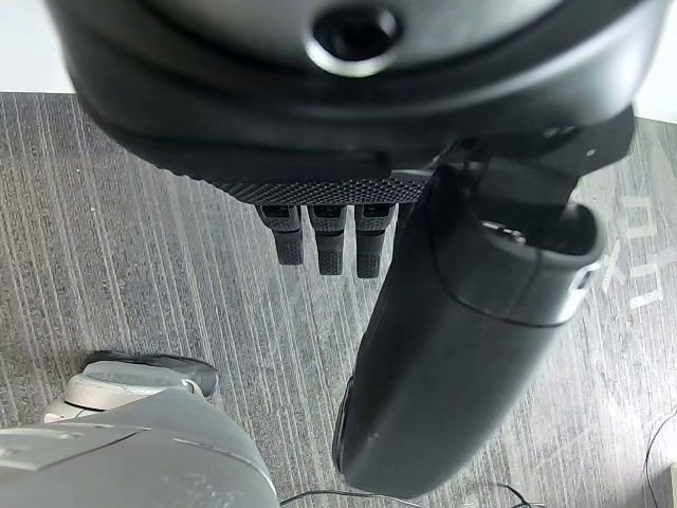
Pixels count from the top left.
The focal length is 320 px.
Q: What distance separates the surface at (340, 432) from the camera? Round it.
A: 10 centimetres
Q: How far back from the lens is the surface at (488, 429)? Round it.
A: 8 centimetres
Q: Tell which is farther away: the surface at (350, 395) or the surface at (11, 461).
A: The surface at (11, 461)
